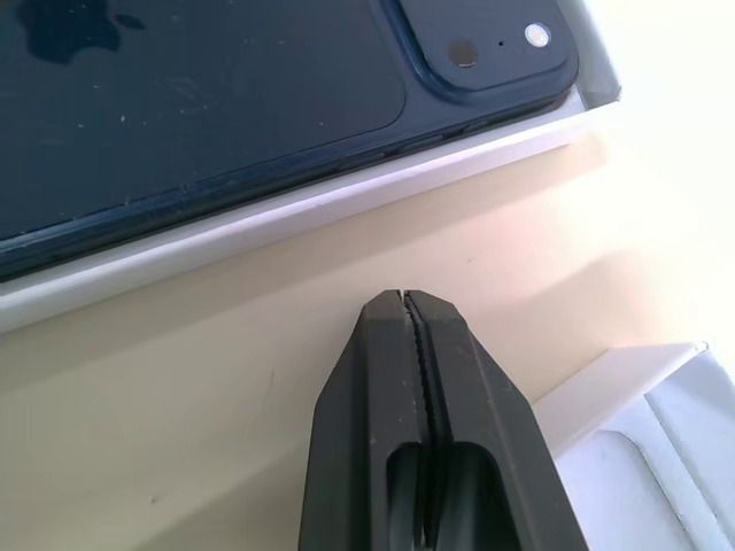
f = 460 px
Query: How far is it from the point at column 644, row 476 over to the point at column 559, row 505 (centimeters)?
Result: about 7.9 centimeters
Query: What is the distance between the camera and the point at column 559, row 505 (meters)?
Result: about 0.055 meters
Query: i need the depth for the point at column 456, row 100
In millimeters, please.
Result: about 98 millimeters
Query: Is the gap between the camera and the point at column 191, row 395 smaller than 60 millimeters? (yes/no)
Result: no
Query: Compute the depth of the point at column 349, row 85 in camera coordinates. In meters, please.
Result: about 0.091 meters
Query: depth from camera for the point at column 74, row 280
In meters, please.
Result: about 0.075 meters
